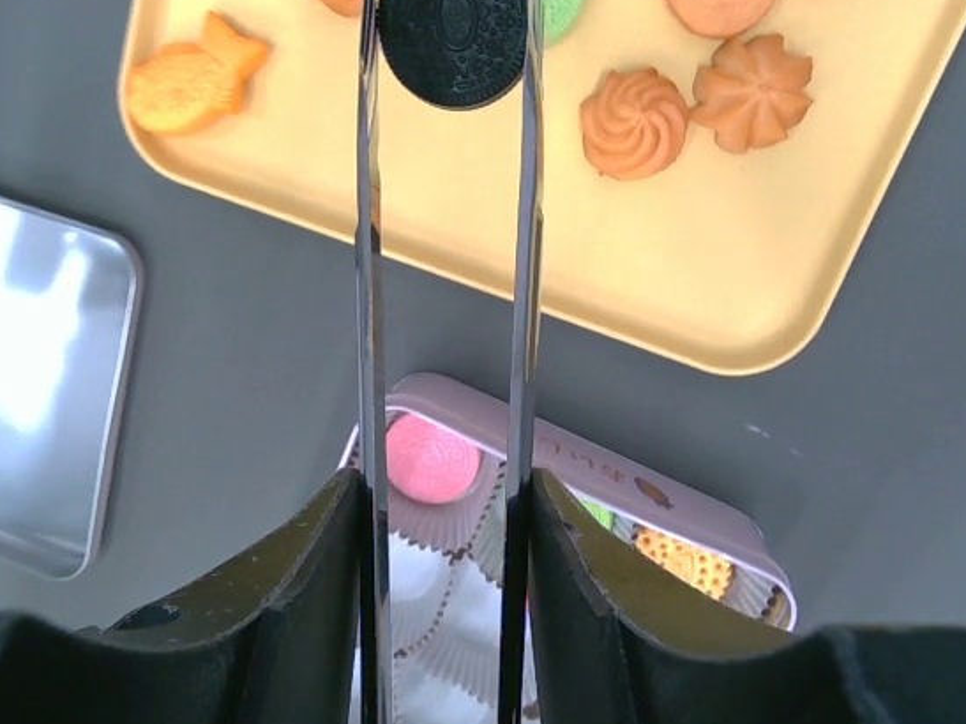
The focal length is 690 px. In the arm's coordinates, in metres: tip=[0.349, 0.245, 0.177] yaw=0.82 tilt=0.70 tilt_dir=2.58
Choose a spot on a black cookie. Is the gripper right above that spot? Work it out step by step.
Black cookie: pixel (451, 13)
Spot straight below the gripper: (511, 367)
Error right in the image ≈ -0.010 m
Error up in the image ≈ 0.111 m
Image right, in the arm's axes = (cos(yaw), sin(yaw)) = (cos(0.82), sin(0.82)) = (0.682, 0.731)
Image up, in the arm's axes = (-sin(yaw), cos(yaw)) = (-0.731, 0.682)
Move = error right × image right + error up × image up = -0.010 × (0.682, 0.731) + 0.111 × (-0.731, 0.682) = (-0.088, 0.068) m
Goal = tip + move = (0.349, 0.245) + (-0.088, 0.068) = (0.261, 0.313) m
Length of the move = √((-0.088)² + 0.068²) = 0.111 m
Lined up (within 0.02 m)? 0.111 ≥ 0.02, so no
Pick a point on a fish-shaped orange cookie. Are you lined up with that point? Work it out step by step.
Fish-shaped orange cookie: pixel (191, 83)
Spot straight below the gripper: (511, 367)
Error right in the image ≈ -0.132 m
Error up in the image ≈ 0.118 m
Image right, in the arm's axes = (cos(yaw), sin(yaw)) = (cos(0.82), sin(0.82)) = (0.682, 0.731)
Image up, in the arm's axes = (-sin(yaw), cos(yaw)) = (-0.731, 0.682)
Move = error right × image right + error up × image up = -0.132 × (0.682, 0.731) + 0.118 × (-0.731, 0.682) = (-0.176, -0.016) m
Goal = tip + move = (0.349, 0.245) + (-0.176, -0.016) = (0.173, 0.229) m
Length of the move = √((-0.176)² + (-0.016)²) = 0.177 m
Lined up (within 0.02 m)? 0.177 ≥ 0.02, so no
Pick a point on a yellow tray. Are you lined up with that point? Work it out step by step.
Yellow tray: pixel (709, 263)
Spot straight below the gripper: (511, 367)
Error right in the image ≈ 0.081 m
Error up in the image ≈ 0.047 m
Image right, in the arm's axes = (cos(yaw), sin(yaw)) = (cos(0.82), sin(0.82)) = (0.682, 0.731)
Image up, in the arm's axes = (-sin(yaw), cos(yaw)) = (-0.731, 0.682)
Move = error right × image right + error up × image up = 0.081 × (0.682, 0.731) + 0.047 × (-0.731, 0.682) = (0.021, 0.091) m
Goal = tip + move = (0.349, 0.245) + (0.021, 0.091) = (0.370, 0.336) m
Length of the move = √(0.021² + 0.091²) = 0.093 m
Lined up (within 0.02 m)? 0.093 ≥ 0.02, so no
